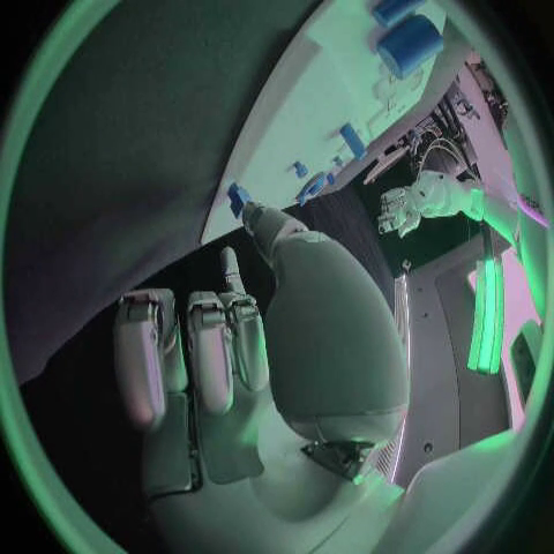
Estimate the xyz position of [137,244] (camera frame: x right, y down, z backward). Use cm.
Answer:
(-12.6, -2.4, -11.0)

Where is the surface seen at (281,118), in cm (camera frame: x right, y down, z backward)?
(0.5, -8.7, -8.5)

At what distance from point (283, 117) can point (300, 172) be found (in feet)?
0.242

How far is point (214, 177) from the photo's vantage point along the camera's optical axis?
0.403 feet

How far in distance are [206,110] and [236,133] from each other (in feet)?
0.112

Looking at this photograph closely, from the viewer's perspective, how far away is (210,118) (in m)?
0.072

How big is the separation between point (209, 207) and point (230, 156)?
5.7cm

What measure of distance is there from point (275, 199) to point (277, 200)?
0.046 ft

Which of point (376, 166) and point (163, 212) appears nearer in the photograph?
point (163, 212)

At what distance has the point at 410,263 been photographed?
2.047 m

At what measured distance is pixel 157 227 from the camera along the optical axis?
0.385 feet

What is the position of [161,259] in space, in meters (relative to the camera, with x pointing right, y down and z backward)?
(-0.140, -0.017, -0.162)

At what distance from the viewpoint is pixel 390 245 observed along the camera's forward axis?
2.201 m

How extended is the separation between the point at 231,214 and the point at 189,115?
13.2 cm

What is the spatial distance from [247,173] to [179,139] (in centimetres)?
6.2

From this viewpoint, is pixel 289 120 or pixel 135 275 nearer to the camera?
pixel 289 120

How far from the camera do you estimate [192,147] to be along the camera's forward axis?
0.082 m

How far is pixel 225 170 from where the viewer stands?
0.404 ft

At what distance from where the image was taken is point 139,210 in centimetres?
8.6

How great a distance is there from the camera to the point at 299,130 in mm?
108

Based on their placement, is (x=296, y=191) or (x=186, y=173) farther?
(x=296, y=191)

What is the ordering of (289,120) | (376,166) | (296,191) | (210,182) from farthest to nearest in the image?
(376,166)
(296,191)
(210,182)
(289,120)

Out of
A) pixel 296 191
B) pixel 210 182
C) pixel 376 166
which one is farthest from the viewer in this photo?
pixel 376 166
